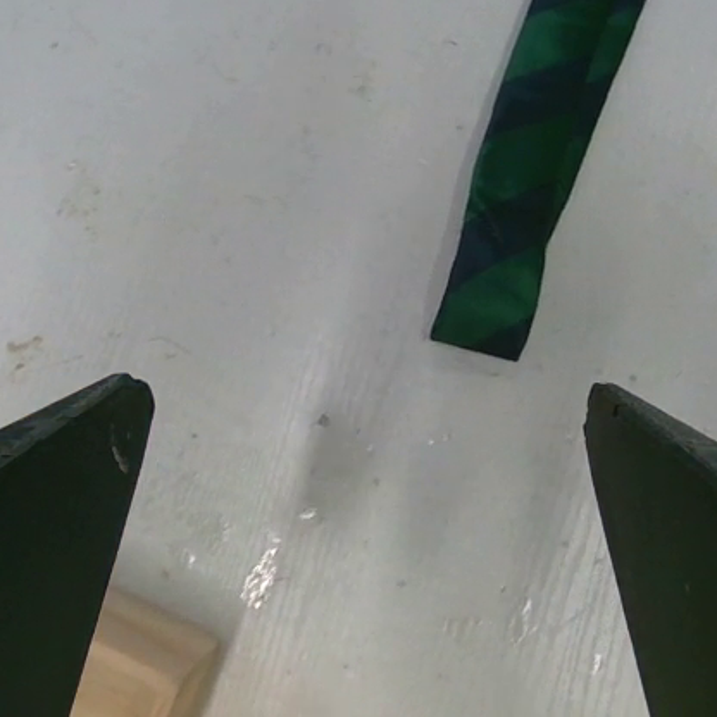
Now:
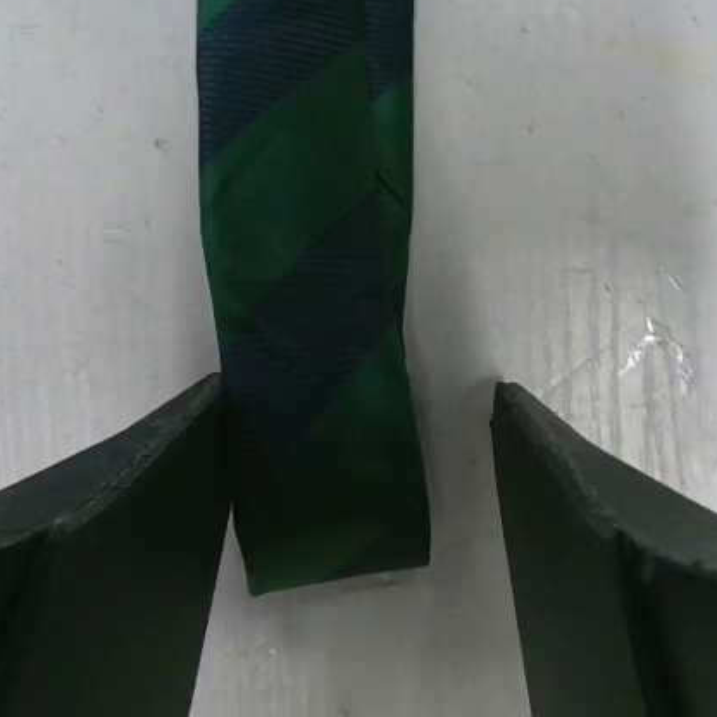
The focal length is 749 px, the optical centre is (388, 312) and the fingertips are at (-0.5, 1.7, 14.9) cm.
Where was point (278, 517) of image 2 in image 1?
[463, 309]
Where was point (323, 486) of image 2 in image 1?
[489, 302]
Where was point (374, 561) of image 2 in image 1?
[496, 350]
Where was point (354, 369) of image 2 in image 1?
[516, 252]
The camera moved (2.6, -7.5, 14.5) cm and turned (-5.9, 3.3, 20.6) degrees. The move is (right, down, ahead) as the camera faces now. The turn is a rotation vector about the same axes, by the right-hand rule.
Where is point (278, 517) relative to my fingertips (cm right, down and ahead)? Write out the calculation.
In image 1: (463, 309)
Lens distortion: small
Corrected for the turn = (463, 309) rotated by (5.9, -3.3, -20.6) degrees = (401, 215)
Parallax in y = 215 - 517 = -302 px
Pixels from centre = 215 - 312 = -97 px
Depth = (focal length * move down - pixels from centre * move ahead) / parallax = (749 * (-7.5) - (-97) * 14.5) / (-302) = (-5617.5 - (-1406.5)) / (-302) = -4211 / (-302) = 13.9 cm
Right of the camera = (x - centre x) * depth / focal length = (278 - 388) * 13.9 / 749 = -2.0 cm
Down from the camera = (y - centre y) * depth / focal length = (517 - 312) * 13.9 / 749 = 3.8 cm
Offset = (right, down, depth) - fingertips = (-2.0, 3.8, 13.9) - (-0.5, 1.7, 14.9) = (-1.5, 2.1, -1.0) cm
Is that point where the fingertips would close? yes
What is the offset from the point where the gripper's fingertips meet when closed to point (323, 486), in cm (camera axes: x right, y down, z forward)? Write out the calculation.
In image 1: (489, 302)
Lens distortion: small
Corrected for the turn = (489, 302) rotated by (5.9, -3.3, -20.6) degrees = (423, 199)
Parallax in y = 199 - 486 = -287 px
Pixels from centre = 199 - 312 = -113 px
Depth = (focal length * move down - pixels from centre * move ahead) / parallax = (749 * (-7.5) - (-113) * 14.5) / (-287) = (-5617.5 - (-1638.5)) / (-287) = -3979 / (-287) = 13.9 cm
Right of the camera = (x - centre x) * depth / focal length = (323 - 388) * 13.9 / 749 = -1.2 cm
Down from the camera = (y - centre y) * depth / focal length = (486 - 312) * 13.9 / 749 = 3.2 cm
Offset = (right, down, depth) - fingertips = (-1.2, 3.2, 13.9) - (-0.5, 1.7, 14.9) = (-0.7, 1.5, -1.0) cm
Is that point where the fingertips would close? yes
